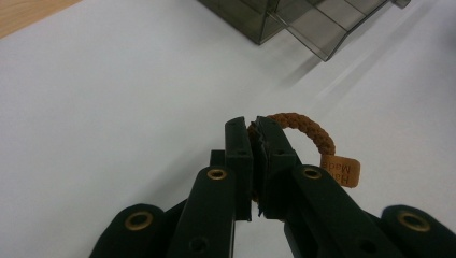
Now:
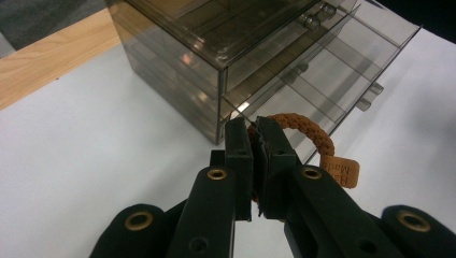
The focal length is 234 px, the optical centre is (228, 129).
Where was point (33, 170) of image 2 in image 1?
[94, 56]
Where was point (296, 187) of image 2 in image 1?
on the gripper
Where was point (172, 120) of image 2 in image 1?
[216, 25]
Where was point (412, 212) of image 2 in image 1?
on the gripper
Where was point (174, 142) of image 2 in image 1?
[219, 41]
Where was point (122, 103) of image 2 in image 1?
[168, 10]
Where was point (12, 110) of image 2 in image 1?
[70, 11]
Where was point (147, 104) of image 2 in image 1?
[192, 12]
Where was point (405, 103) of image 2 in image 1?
[441, 22]
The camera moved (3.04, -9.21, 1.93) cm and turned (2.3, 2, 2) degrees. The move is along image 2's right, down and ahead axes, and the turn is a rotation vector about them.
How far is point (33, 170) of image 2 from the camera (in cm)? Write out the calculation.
Same point in image 1: (94, 56)
Lens distortion: small
Corrected for the turn = (94, 56) rotated by (-2.3, -2, -2) degrees = (82, 70)
Parallax in y = 70 − 170 = -100 px
Pixels from centre = 70 − 129 = -59 px
Depth = (focal length × move down − pixels from centre × move ahead) / parallax = (234 × (-9.21) − (-59) × 1.93) / (-100) = (-2155.14 − (-113.87)) / (-100) = -2041.27 / (-100) = 20.4 cm
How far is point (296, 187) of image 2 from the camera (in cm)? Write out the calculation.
Same point in image 1: it moves with the camera, so can't triangulate
Depth by eye ≈ 6.9 cm
